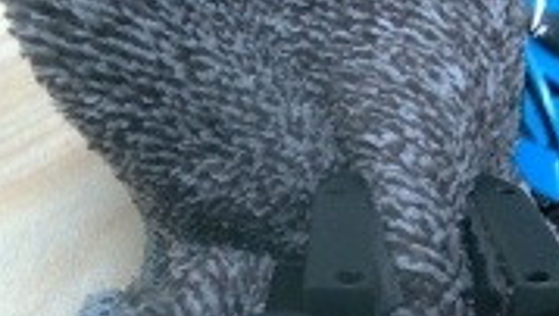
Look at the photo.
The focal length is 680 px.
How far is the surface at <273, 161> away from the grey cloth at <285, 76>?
1.1 centimeters
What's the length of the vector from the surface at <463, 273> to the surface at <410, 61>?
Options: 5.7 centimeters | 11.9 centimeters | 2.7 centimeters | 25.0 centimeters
2.7 centimeters
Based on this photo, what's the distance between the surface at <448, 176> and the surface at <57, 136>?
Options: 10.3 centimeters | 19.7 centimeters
10.3 centimeters
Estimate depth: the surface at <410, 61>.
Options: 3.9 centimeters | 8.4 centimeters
8.4 centimeters
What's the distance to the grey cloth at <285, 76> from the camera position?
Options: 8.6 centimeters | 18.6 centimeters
8.6 centimeters
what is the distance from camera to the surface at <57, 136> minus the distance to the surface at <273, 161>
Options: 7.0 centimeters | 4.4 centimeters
7.0 centimeters
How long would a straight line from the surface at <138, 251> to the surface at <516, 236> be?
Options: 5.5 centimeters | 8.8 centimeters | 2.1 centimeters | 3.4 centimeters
8.8 centimeters
